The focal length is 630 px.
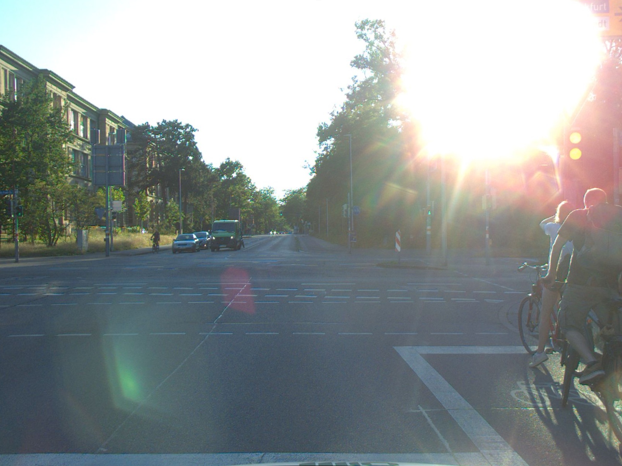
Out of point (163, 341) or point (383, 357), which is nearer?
point (383, 357)

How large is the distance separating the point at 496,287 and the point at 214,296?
7.23 meters

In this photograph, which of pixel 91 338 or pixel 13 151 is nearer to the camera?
pixel 91 338

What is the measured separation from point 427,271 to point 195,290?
983 centimetres

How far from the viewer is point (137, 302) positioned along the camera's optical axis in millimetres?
13437

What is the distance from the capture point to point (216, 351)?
8022mm

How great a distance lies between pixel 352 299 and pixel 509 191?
32989mm

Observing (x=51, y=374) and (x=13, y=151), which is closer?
(x=51, y=374)

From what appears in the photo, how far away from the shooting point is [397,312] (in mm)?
11731

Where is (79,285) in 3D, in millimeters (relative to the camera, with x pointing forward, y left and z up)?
(18201, 6696, -1440)

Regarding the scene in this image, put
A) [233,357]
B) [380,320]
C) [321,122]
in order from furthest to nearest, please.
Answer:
[321,122]
[380,320]
[233,357]

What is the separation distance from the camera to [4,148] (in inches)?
1782

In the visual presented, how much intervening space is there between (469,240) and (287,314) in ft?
111

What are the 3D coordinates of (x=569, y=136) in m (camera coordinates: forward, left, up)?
(47.52, -19.65, 7.04)

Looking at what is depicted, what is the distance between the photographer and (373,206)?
1883 inches

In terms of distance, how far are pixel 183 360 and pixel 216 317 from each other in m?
3.67

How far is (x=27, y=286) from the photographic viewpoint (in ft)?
60.4

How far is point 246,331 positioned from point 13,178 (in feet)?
128

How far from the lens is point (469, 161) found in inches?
1636

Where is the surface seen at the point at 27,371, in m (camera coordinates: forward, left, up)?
(6.98, 3.14, -1.46)

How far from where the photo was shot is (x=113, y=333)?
962 centimetres

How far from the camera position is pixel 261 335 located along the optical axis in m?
9.14

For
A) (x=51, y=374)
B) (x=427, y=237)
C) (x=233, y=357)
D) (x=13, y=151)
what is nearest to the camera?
(x=51, y=374)
